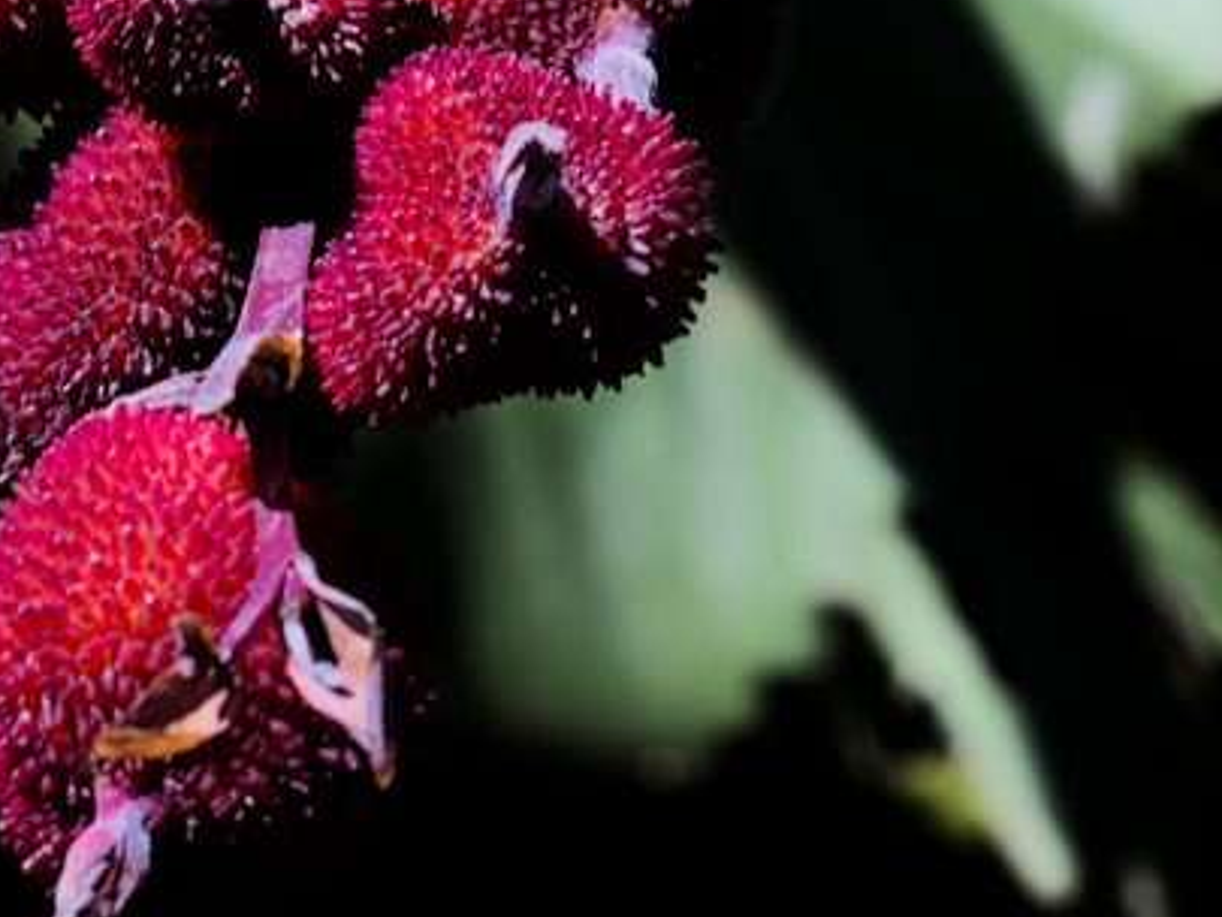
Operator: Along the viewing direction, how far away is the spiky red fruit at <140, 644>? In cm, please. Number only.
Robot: 23.7
